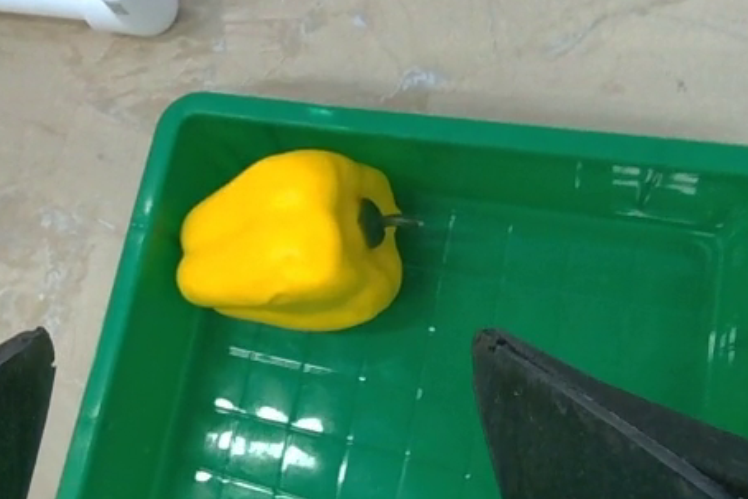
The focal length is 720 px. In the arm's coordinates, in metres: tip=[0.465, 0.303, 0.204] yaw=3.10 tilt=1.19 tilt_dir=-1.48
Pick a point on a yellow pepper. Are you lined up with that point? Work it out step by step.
Yellow pepper: at (290, 256)
Where the gripper would land if it went straight down: (398, 426)
Error right in the picture ~ -0.024 m
Error up in the picture ~ 0.056 m
Picture right, in the arm's axes = (cos(yaw), sin(yaw)) = (cos(3.10), sin(3.10)) = (-0.999, 0.042)
Picture up, in the arm's axes = (-sin(yaw), cos(yaw)) = (-0.042, -0.999)
Move = error right * picture right + error up * picture up = -0.024 * (-0.999, 0.042) + 0.056 * (-0.042, -0.999) = (0.022, -0.057) m
Target = tip + move = (0.465, 0.303) + (0.022, -0.057) = (0.487, 0.246) m
Distance to move = sqrt(0.022**2 + (-0.057)**2) = 0.061 m
Lined up (within 0.02 m)? 0.061 >= 0.02, so no
